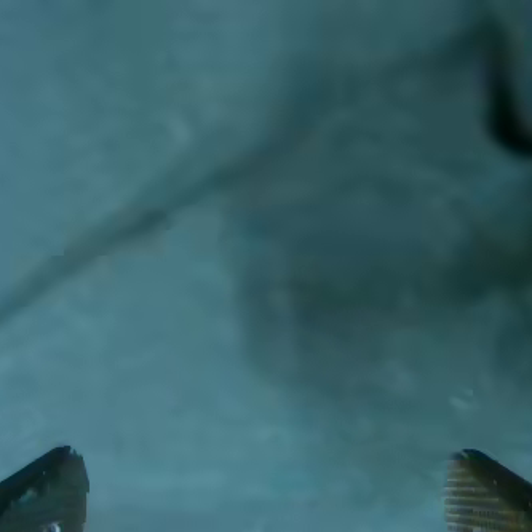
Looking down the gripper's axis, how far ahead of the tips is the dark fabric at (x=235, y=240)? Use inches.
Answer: 2 in
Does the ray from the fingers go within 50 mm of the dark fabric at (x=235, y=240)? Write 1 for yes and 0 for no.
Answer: 1
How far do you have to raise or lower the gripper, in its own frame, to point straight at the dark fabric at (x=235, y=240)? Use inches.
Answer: 1 in up
